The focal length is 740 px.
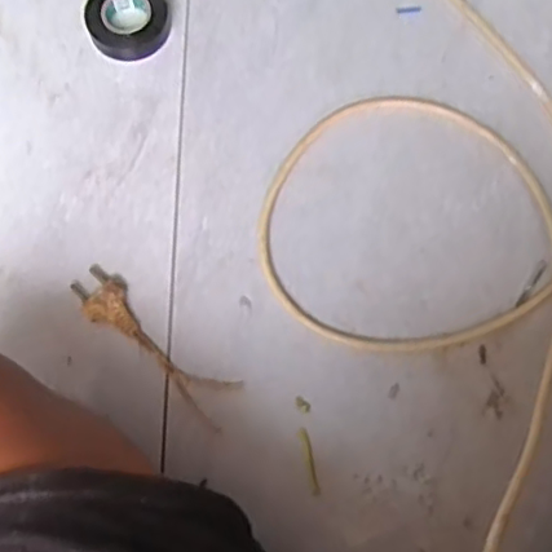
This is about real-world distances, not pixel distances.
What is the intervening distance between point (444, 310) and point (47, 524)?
1.037 feet

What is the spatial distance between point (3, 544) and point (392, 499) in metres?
0.265

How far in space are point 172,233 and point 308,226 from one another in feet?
0.335

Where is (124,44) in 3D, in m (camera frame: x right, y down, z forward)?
(-0.121, -0.184, 0.597)

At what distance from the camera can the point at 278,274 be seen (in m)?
0.544

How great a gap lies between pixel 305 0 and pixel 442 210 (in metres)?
0.211

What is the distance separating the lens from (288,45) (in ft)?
1.986

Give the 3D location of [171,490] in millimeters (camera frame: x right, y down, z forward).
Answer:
(-57, 117, 398)

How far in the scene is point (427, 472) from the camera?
0.506 metres

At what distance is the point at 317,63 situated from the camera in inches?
23.72

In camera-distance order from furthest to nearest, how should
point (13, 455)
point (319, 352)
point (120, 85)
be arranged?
point (120, 85) > point (319, 352) > point (13, 455)

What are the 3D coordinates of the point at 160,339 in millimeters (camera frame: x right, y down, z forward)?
(-83, 46, 532)

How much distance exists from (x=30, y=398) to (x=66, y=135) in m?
0.253

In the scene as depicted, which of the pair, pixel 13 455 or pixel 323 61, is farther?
pixel 323 61

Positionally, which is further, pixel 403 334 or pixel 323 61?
pixel 323 61

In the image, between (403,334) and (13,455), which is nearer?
(13,455)

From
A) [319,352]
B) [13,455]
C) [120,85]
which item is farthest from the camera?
[120,85]

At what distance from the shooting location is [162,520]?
1.238ft

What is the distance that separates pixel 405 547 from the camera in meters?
0.490

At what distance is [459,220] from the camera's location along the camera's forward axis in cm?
56.4

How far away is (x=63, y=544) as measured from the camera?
34.0cm

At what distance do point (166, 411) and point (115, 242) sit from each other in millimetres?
134

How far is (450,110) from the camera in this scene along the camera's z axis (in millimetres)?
585
